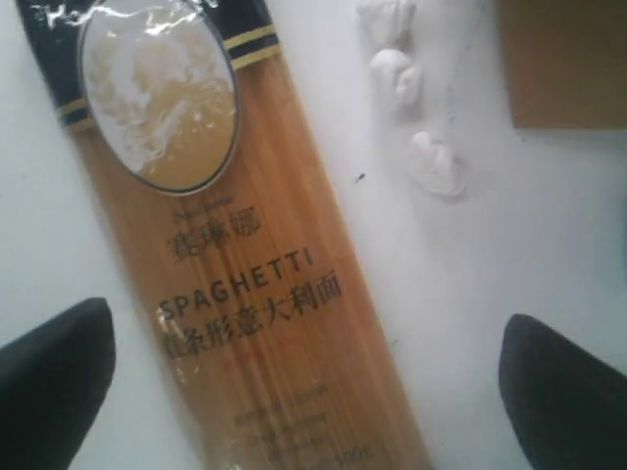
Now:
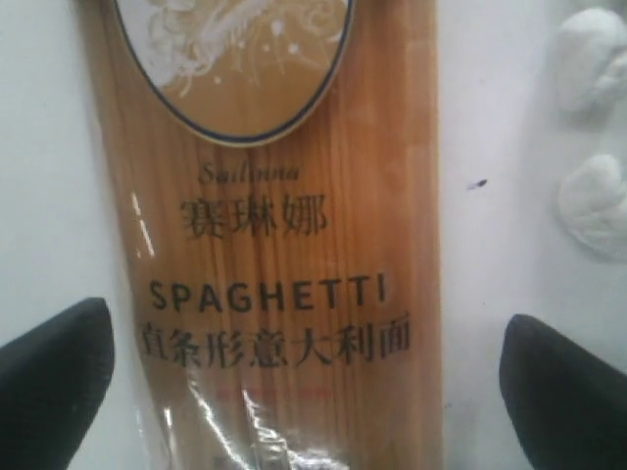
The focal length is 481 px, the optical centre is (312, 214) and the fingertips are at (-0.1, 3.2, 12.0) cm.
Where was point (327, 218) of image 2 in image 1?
[259, 221]
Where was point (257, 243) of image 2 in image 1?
[220, 251]
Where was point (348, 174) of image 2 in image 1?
[264, 189]
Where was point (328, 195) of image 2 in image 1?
[256, 204]
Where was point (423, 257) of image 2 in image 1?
[331, 228]
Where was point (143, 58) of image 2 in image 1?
[123, 158]
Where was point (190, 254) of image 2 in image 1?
[180, 273]
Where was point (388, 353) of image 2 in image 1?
[327, 300]
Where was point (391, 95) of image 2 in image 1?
[278, 136]
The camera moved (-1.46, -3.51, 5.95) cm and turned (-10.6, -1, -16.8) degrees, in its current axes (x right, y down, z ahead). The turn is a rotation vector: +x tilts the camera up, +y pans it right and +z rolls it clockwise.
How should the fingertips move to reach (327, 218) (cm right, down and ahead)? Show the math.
Same point in image 1: (259, 221)
Lens distortion: small
Corrected for the turn = (259, 221) rotated by (10.6, 1, 16.8) degrees = (280, 118)
Parallax in y = 118 - 218 = -100 px
Pixels from centre = 118 - 214 = -96 px
Depth = (focal length * move down - pixels from centre * move ahead) / parallax = (481 * (-3.51) - (-96) * 5.95) / (-100) = (-1688.31 - (-571.2)) / (-100) = -1117.11 / (-100) = 11.2 cm
Right of the camera = (x - centre x) * depth / focal length = (327 - 312) * 11.2 / 481 = 0.3 cm
Down from the camera = (y - centre y) * depth / focal length = (218 - 214) * 11.2 / 481 = 0.1 cm
Offset = (right, down, depth) - fingertips = (0.3, 0.1, 11.2) - (-0.1, 3.2, 12.0) = (0.4, -3.1, -0.8) cm
Between the fingers? no
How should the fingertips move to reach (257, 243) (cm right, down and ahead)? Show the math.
Same point in image 1: (220, 251)
Lens distortion: small
Corrected for the turn = (220, 251) rotated by (10.6, 1, 16.8) degrees = (234, 136)
Parallax in y = 136 - 243 = -107 px
Pixels from centre = 136 - 214 = -78 px
Depth = (focal length * move down - pixels from centre * move ahead) / parallax = (481 * (-3.51) - (-78) * 5.95) / (-107) = (-1688.31 - (-464.1)) / (-107) = -1224.21 / (-107) = 11.4 cm
Right of the camera = (x - centre x) * depth / focal length = (257 - 312) * 11.4 / 481 = -1.3 cm
Down from the camera = (y - centre y) * depth / focal length = (243 - 214) * 11.4 / 481 = 0.7 cm
Offset = (right, down, depth) - fingertips = (-1.3, 0.7, 11.4) - (-0.1, 3.2, 12.0) = (-1.2, -2.5, -0.6) cm
Between the fingers? no
